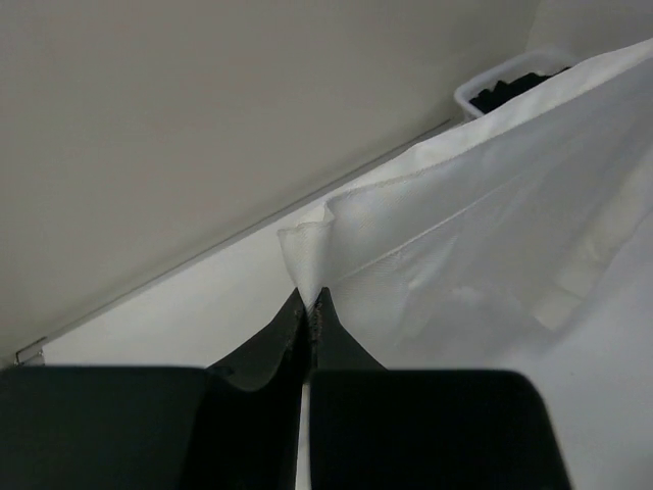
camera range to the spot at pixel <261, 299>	26.9 in
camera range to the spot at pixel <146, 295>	28.1 in
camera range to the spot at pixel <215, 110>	22.3 in
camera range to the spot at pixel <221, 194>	27.1 in
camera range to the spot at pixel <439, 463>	1.2 in
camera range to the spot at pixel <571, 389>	21.6 in
